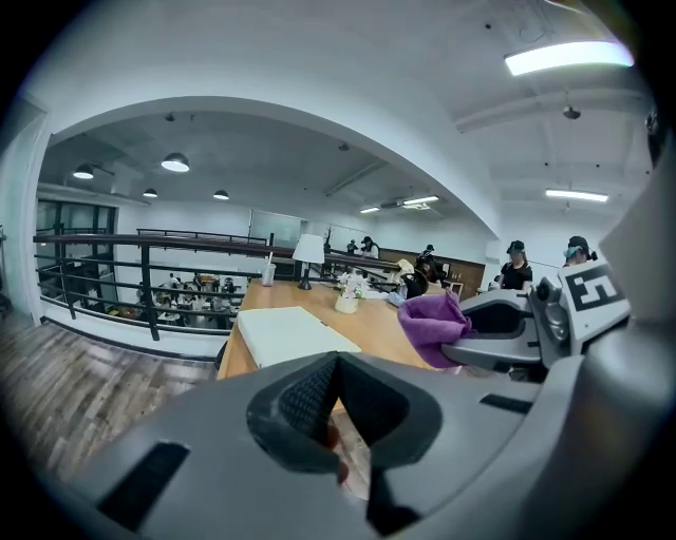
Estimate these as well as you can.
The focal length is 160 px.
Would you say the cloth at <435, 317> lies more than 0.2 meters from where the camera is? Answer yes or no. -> no
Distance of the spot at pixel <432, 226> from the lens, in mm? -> 4941 millimeters
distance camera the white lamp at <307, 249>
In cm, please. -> 98.4 centimeters
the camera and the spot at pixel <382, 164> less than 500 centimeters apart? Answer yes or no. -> yes
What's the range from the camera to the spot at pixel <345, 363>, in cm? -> 9.4 centimeters
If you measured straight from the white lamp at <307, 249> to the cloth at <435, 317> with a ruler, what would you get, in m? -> 0.901 meters
